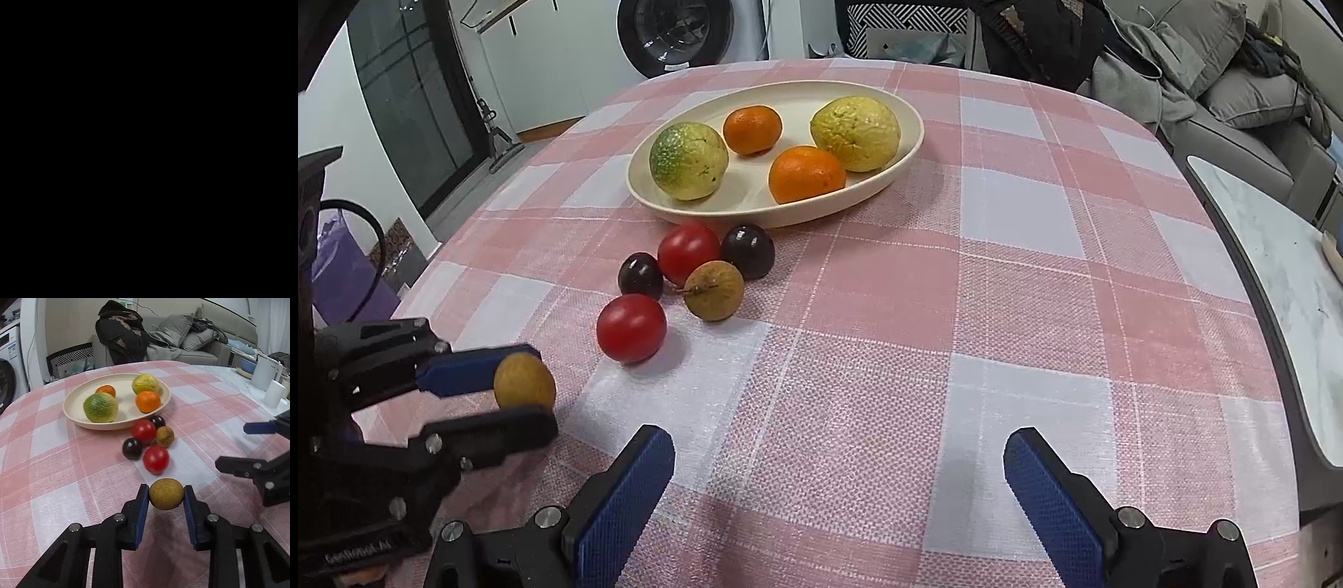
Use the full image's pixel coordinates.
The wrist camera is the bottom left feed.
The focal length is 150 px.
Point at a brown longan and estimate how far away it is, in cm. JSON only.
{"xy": [166, 497], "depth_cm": 10.4}
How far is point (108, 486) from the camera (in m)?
0.15
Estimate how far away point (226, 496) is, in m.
0.15
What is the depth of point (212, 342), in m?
1.27
